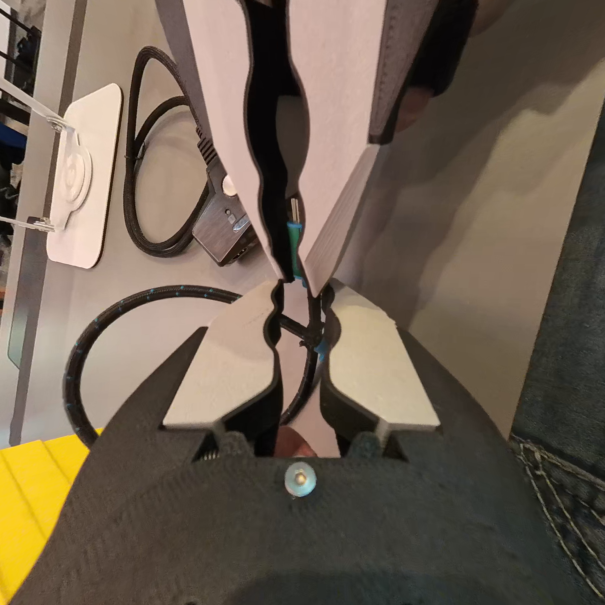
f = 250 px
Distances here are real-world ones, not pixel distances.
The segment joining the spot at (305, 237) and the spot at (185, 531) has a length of 3 in.
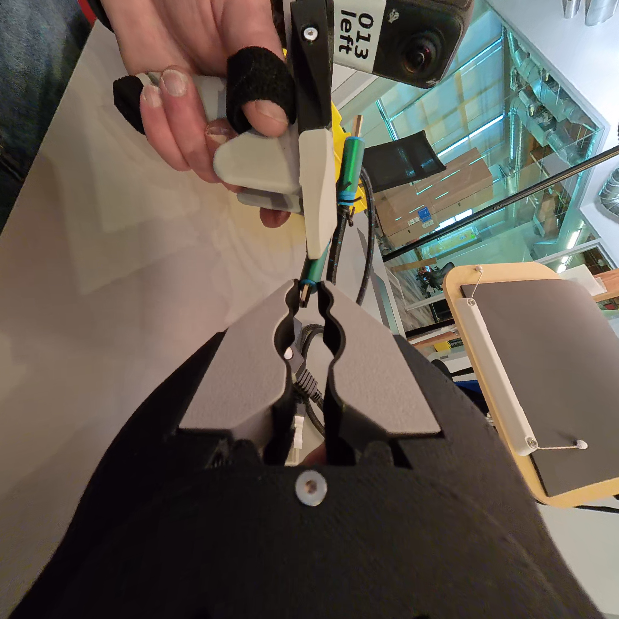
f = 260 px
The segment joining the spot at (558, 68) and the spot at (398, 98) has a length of 106 in.
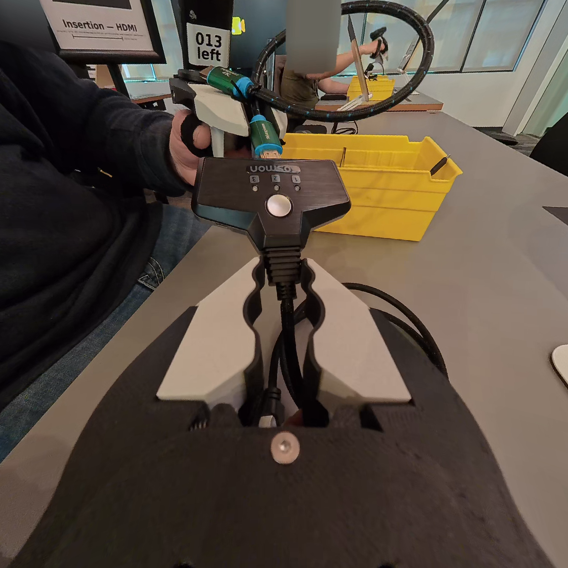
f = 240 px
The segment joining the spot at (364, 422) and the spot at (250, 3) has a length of 164 in.
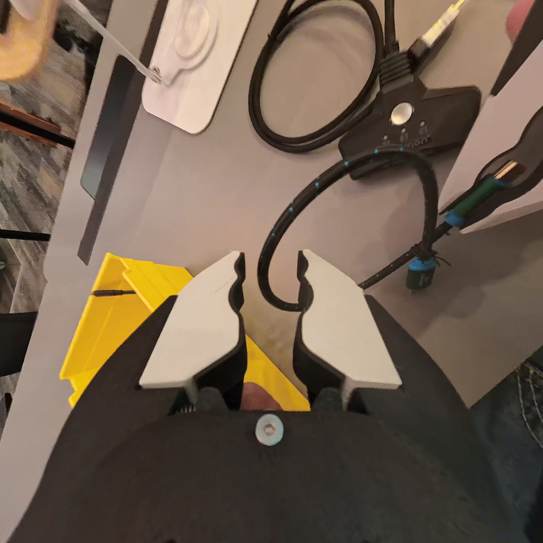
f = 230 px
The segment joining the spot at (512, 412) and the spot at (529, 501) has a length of 2 in.
